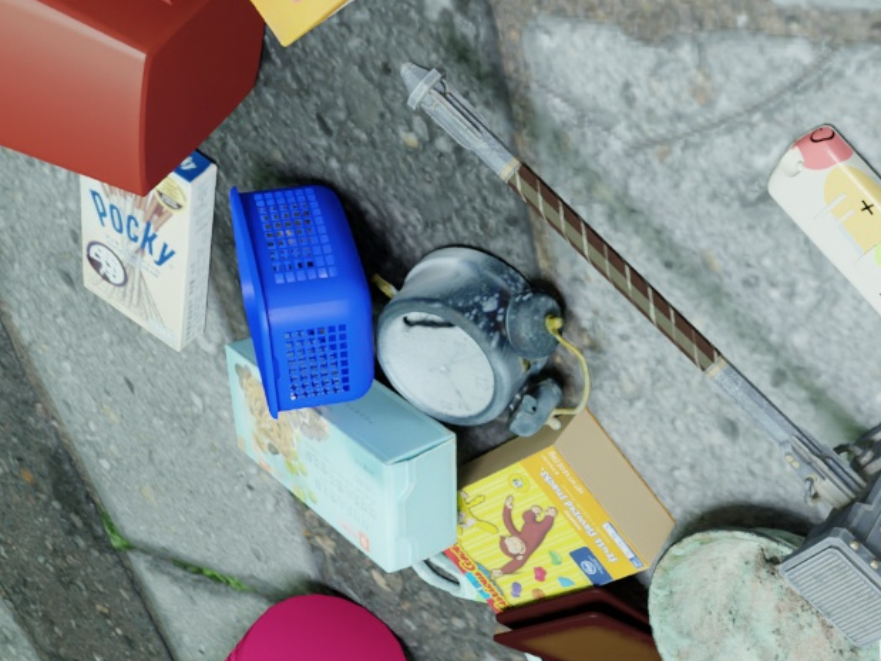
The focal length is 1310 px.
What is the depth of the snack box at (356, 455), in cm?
76.5
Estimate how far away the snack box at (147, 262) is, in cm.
80.1
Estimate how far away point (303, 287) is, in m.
0.671
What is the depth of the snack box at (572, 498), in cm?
76.1
